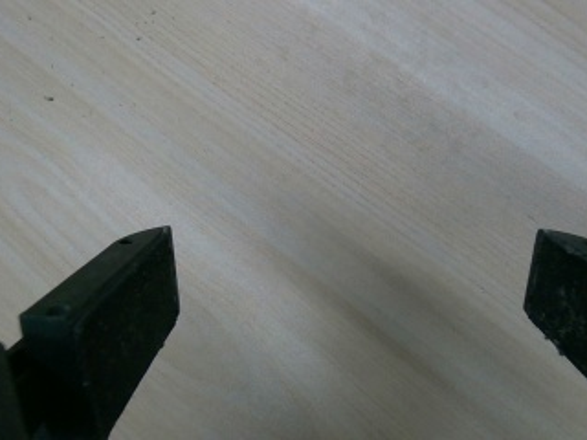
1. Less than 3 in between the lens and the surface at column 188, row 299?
Nope.
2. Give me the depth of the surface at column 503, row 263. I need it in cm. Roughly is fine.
~14 cm.
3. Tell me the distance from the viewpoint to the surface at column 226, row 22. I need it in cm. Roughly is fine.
~16 cm.
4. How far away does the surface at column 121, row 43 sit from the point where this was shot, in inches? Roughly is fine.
~7 in.
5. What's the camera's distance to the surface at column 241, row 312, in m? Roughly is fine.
~0.16 m.
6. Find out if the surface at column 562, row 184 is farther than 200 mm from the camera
Nope.
